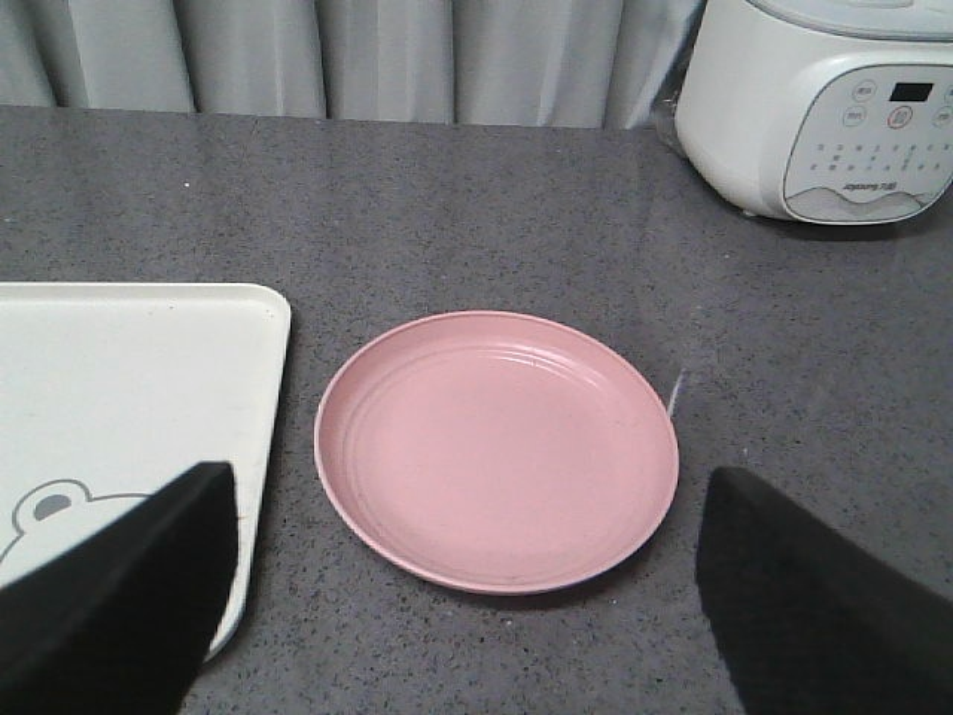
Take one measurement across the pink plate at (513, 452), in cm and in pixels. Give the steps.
True span: about 19.3 cm
Edges: (316, 452), (676, 452)
Apparent span = 676 - 316 = 360 px
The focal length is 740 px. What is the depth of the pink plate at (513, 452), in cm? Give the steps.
Distance = focal length * true span / apparent span = 740 * 19.3 / 360 = 39.7 cm
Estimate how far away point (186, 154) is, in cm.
67.2
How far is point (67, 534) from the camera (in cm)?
36.8
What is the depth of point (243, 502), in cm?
38.6
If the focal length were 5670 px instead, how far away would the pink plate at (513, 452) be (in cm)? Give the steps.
Distance = focal length * true span / apparent span = 5670 * 19.3 / 360 = 304.0 cm
